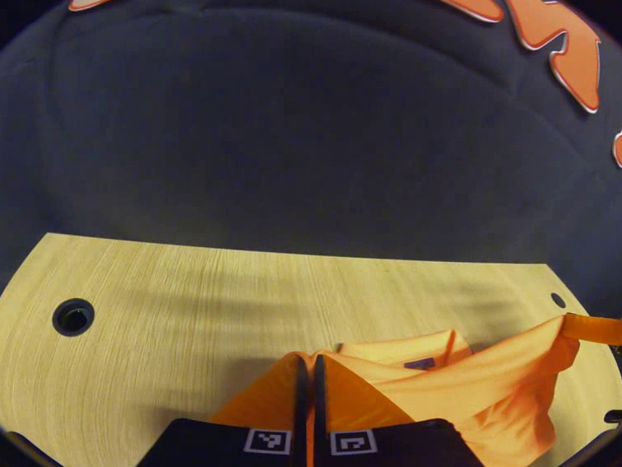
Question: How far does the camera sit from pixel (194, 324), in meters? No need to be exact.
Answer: 0.22 meters

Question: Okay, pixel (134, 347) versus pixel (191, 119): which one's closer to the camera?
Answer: pixel (134, 347)

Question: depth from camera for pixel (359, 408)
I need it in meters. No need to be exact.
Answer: 0.08 meters

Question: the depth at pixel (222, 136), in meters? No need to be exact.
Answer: 0.23 meters

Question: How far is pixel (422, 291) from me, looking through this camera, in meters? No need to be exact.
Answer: 0.33 meters

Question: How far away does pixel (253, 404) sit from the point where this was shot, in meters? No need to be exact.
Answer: 0.08 meters

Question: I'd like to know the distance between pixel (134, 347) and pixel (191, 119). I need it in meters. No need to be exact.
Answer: 0.24 meters

